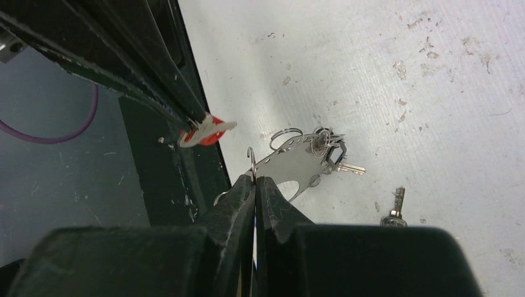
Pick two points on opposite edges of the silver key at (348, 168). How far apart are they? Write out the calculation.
Physical size ≈ 3.0 cm
Opposite edges: (337, 166), (365, 171)
Apparent size = √((365 − 337)² + (171 − 166)²) = 28 px
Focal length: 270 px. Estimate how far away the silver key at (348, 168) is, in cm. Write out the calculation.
Depth = focal length × physical size ÷ apparent size = 270 × 3.0 ÷ 28 = 28.9 cm
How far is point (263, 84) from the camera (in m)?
0.331
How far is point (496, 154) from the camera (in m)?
0.253
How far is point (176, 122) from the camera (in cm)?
13.6
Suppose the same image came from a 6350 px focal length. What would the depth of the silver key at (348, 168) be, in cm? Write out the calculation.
Depth = focal length × physical size ÷ apparent size = 6350 × 3.0 ÷ 28 = 680.4 cm
